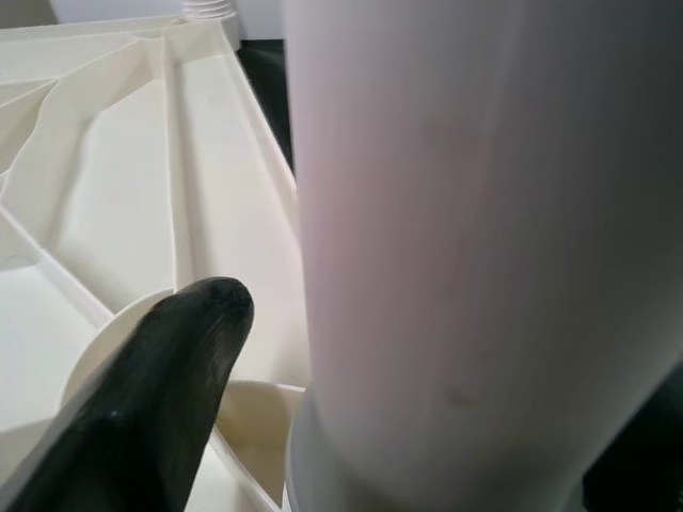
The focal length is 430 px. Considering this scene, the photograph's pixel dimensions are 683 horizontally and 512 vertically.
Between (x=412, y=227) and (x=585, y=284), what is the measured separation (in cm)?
2.0

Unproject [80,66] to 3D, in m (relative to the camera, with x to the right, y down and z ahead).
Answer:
(-0.231, -0.166, 0.383)

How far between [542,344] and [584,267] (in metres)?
0.011

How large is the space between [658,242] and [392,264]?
2.7 centimetres

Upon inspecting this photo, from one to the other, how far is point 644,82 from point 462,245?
0.021 metres

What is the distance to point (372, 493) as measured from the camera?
66 millimetres

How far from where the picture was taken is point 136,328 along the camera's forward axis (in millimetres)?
71

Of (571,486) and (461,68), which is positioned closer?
(461,68)

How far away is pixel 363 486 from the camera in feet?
0.215

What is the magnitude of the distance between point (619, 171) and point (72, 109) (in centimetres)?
37.8

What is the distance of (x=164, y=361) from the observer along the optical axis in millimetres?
63

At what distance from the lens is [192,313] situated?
7.4 centimetres

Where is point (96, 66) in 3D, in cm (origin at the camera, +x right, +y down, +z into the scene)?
(-21.5, -16.4, 37.9)

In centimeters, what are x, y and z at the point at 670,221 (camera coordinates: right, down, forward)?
(3.3, -0.3, 4.3)

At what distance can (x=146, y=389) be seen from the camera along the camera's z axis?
0.059 metres

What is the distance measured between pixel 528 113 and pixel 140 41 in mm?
457

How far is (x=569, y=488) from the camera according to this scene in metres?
0.067

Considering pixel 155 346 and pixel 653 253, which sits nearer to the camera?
pixel 653 253

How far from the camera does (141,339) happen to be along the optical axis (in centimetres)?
6.7

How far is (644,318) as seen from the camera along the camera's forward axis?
0.167 ft

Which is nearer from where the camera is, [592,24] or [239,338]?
[592,24]
